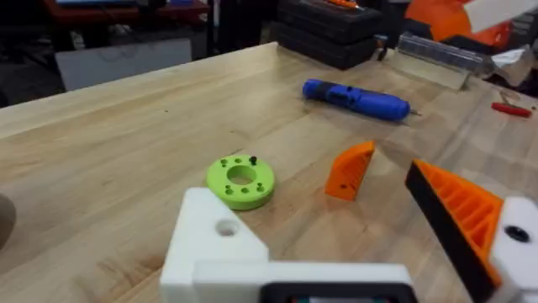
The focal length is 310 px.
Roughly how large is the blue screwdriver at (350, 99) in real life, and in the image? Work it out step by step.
Physical span ≈ 24.5 cm
Endpoints: (302, 89), (417, 114)
Apparent span = √((417 − 302)² + (114 − 89)²) = 118 px
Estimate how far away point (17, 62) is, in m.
2.397
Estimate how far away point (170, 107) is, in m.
0.546
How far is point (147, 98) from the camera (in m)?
0.562
